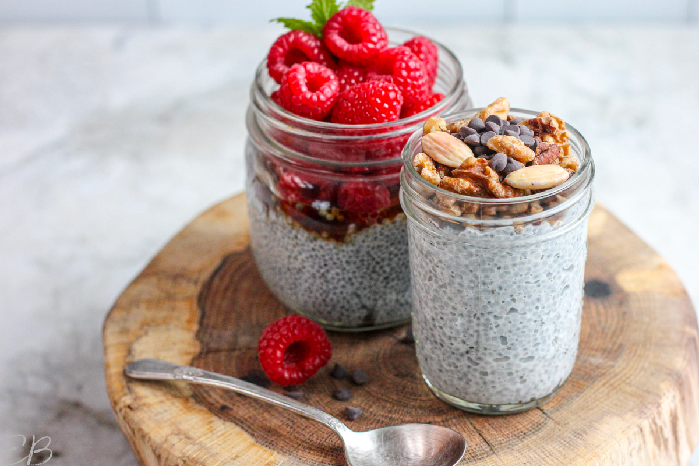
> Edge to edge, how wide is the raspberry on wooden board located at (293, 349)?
Approx. 1.0 inches
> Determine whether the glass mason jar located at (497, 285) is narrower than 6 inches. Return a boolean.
True
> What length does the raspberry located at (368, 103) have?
Approx. 1.0 inches
